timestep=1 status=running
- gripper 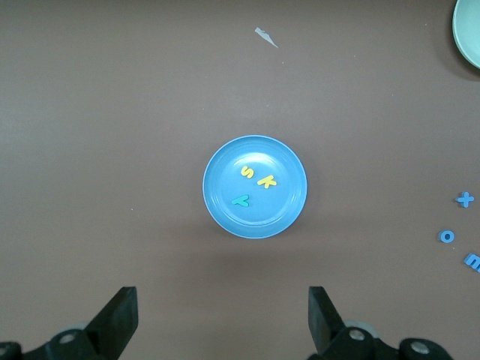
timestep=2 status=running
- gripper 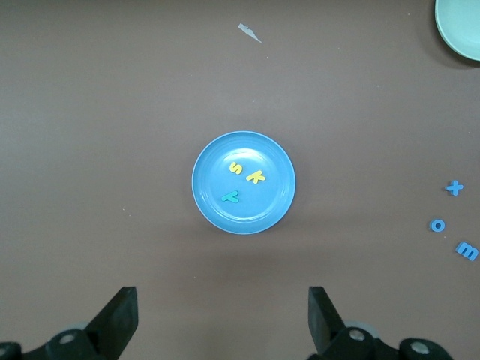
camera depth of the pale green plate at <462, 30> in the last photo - 52.5 cm
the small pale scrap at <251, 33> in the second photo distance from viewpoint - 55.1 cm
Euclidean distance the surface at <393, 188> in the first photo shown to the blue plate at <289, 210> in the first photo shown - 21.0 cm
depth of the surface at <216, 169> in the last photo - 57.0 cm
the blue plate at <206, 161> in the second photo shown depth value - 56.3 cm
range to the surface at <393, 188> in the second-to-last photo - 56.3 cm
